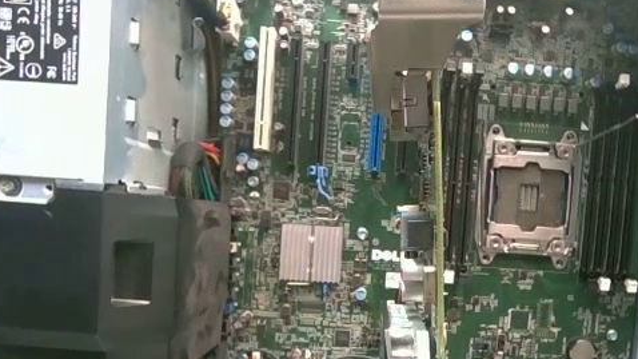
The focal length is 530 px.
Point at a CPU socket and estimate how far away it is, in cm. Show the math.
Position in the image: (527, 191)
Opposite edges: (523, 254), (532, 141)
Apparent span = sqrt((532 - 523)^2 + (254 - 141)^2) = 113 px
Actual span: about 8.4 cm
Distance from the camera = focal length * actual span / apparent span = 530 * 8.4 / 113 = 39.4 cm
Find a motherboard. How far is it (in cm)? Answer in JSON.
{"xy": [549, 95], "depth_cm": 38.7}
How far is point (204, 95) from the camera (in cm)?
37.0
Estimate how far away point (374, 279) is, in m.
0.392
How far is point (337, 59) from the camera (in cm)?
38.2
